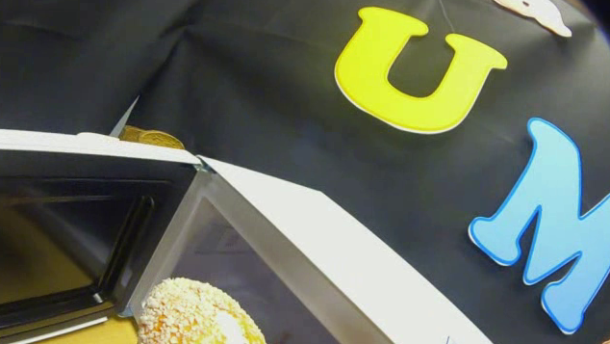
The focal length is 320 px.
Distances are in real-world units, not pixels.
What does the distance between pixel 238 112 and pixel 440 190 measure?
0.49 m

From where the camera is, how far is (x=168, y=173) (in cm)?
23.3

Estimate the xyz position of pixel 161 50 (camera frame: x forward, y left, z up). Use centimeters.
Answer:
(77.6, 38.1, 42.7)

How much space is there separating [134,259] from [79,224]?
103 millimetres

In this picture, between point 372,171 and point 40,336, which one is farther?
point 372,171

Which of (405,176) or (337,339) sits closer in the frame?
(337,339)

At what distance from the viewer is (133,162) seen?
189 millimetres

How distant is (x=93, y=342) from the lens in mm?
216

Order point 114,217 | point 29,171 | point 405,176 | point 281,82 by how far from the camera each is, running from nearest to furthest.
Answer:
point 29,171 → point 114,217 → point 405,176 → point 281,82

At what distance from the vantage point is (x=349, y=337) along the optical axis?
15.4 centimetres

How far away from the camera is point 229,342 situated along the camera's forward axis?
0.10 metres

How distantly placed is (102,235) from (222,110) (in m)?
0.58

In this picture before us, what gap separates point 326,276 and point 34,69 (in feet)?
3.44

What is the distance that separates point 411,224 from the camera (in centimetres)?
52.0

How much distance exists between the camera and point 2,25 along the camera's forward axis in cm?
48.1

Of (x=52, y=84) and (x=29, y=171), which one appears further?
(x=52, y=84)

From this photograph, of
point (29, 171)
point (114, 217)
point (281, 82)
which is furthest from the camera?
point (281, 82)

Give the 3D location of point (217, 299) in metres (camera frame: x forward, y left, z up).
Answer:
(0.122, 0.037, -0.064)

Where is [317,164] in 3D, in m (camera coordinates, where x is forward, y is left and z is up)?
(0.631, -0.025, 0.018)

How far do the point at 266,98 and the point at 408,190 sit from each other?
391mm

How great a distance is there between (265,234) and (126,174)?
112 mm

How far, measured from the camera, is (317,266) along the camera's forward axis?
181mm

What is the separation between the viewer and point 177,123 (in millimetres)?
766
